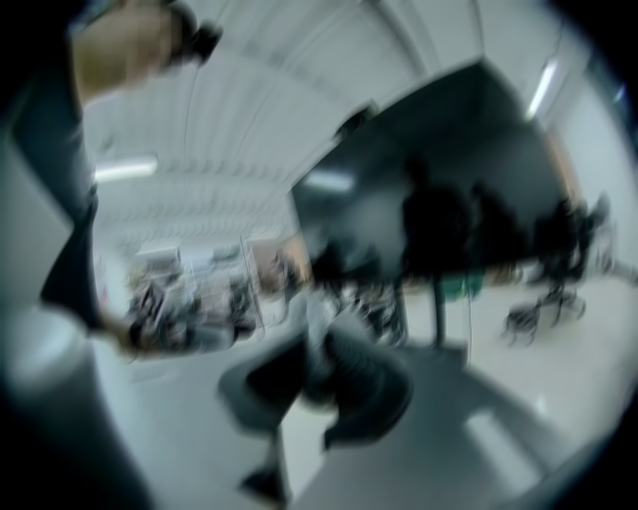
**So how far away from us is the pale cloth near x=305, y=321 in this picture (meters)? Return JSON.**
{"answer_m": 0.10}

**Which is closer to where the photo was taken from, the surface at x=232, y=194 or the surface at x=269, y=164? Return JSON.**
{"answer": "surface at x=269, y=164"}

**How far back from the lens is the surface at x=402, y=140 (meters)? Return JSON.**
{"answer_m": 0.45}

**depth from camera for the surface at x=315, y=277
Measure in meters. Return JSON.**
{"answer_m": 0.97}

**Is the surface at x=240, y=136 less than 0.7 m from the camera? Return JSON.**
{"answer": false}

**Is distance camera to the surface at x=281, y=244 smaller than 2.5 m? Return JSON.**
{"answer": false}

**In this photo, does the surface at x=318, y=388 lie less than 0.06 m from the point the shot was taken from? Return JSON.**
{"answer": false}

